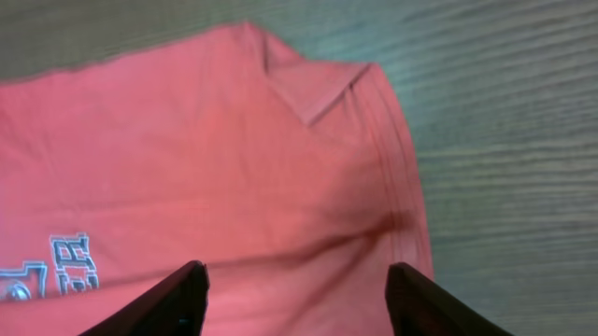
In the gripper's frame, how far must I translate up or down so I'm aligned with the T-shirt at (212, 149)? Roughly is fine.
down: 3 cm
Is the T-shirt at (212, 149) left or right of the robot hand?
left
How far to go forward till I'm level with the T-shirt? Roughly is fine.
about 20 cm
